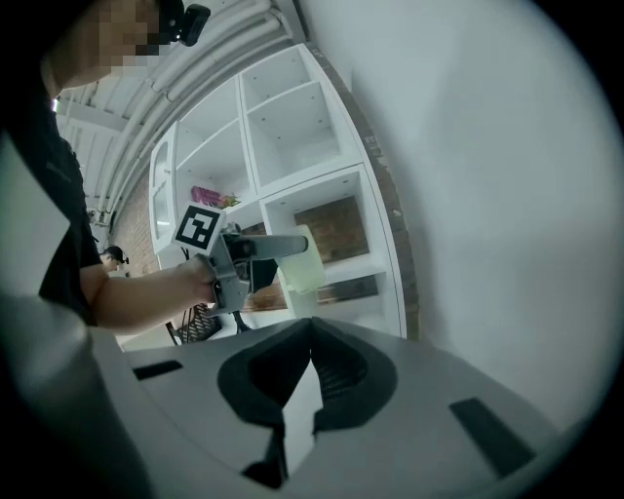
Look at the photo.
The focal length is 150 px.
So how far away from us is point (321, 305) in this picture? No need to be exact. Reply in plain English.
From the look of it, point (321, 305) is 590mm from the camera.
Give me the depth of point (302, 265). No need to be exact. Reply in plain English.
Seen from the camera, point (302, 265) lies at a depth of 225mm.
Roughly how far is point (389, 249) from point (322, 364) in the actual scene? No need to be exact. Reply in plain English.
Taking depth into account, point (389, 249) and point (322, 364) are 287mm apart.
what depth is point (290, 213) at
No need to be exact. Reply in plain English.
The camera's distance to point (290, 213) comes out to 544mm.
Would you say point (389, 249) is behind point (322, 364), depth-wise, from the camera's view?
yep
